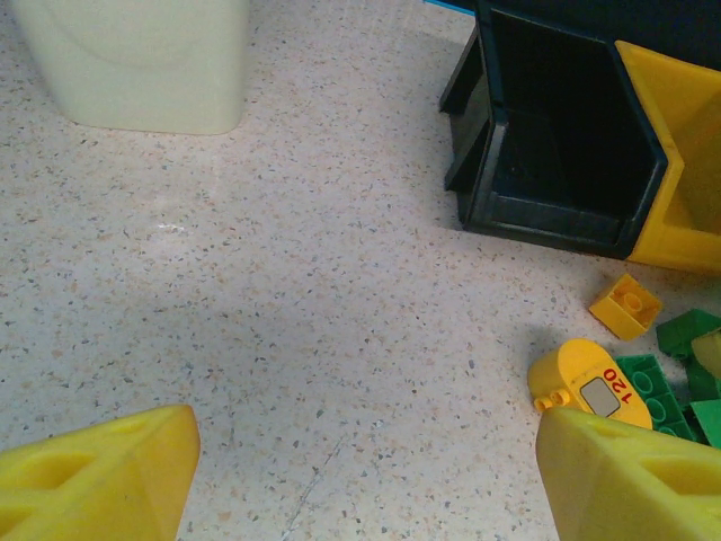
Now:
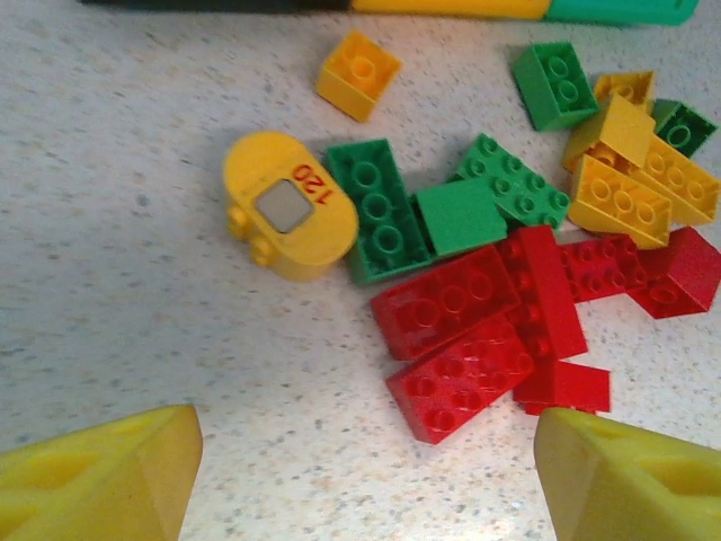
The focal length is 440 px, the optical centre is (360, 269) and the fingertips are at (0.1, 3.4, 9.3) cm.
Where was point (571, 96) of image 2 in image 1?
out of view
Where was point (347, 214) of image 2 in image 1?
[643, 414]
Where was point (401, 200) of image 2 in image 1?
[672, 406]
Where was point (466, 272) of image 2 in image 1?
out of view
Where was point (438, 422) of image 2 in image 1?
out of view
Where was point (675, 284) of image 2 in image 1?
out of view
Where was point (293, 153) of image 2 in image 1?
[603, 359]
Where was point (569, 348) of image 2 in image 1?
out of view
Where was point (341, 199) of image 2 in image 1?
[638, 401]
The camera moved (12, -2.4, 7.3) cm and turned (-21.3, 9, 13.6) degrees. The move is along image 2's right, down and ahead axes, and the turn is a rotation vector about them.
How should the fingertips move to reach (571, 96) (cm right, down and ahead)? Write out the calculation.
Match in image 1: out of view, so can't triangulate
Depth ≈ 25.9 cm
Right of the camera ≈ 12.6 cm
Down from the camera ≈ -10.3 cm
Offset = (right, down, depth) - fingertips = (12.6, -10.3, 25.9) - (0.1, 3.4, 9.3) = (12.5, -13.7, 16.6) cm
Between the fingers? no
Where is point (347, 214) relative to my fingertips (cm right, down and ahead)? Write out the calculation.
Match in image 1: (643, 414)
Lens distortion: small
Corrected for the turn = (643, 414) rotated by (21.3, -9, -13.6) degrees = (553, 187)
Parallax in x = 553 - 347 = 206 px
Pixels from centre = 553 - 360 = 193 px
Depth = (focal length · move right - pixels from centre · move ahead) / parallax = (440 · 12 - 193 · 7.3) / 206 = (5280 - 1408.9) / 206 = 3871.1 / 206 = 18.8 cm
Right of the camera = (x - centre x) · depth / focal length = (347 - 360) · 18.8 / 440 = -0.6 cm
Down from the camera = (y - centre y) · depth / focal length = (214 - 269) · 18.8 / 440 = -2.4 cm
Offset = (right, down, depth) - fingertips = (-0.6, -2.4, 18.8) - (0.1, 3.4, 9.3) = (-0.7, -5.8, 9.5) cm
Between the fingers? no
